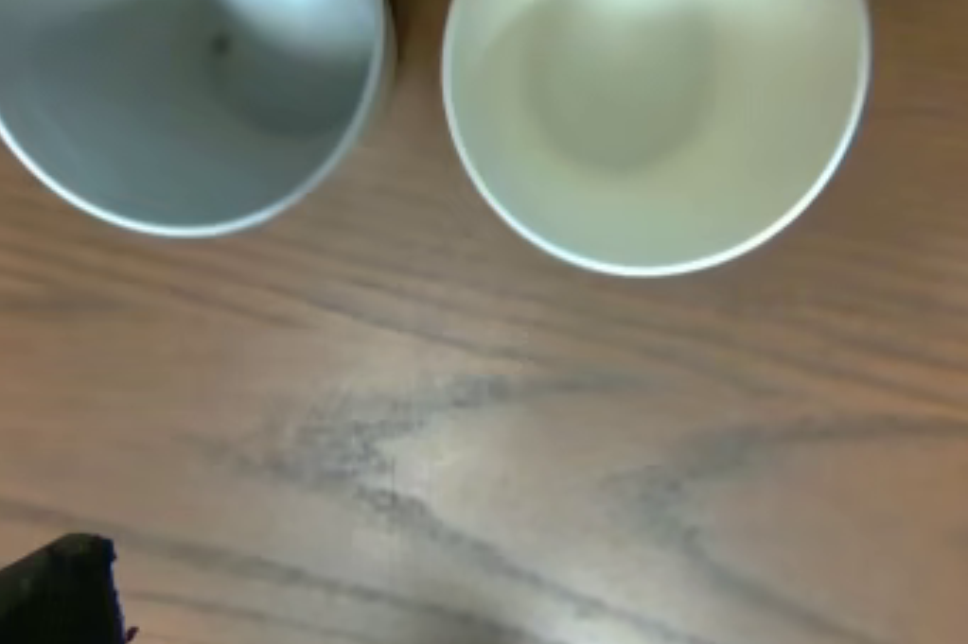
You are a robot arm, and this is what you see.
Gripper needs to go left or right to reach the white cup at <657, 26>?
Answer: Right
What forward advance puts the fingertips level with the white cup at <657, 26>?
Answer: 17.3 cm
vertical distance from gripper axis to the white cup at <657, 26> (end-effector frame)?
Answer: Up by 1.9 cm
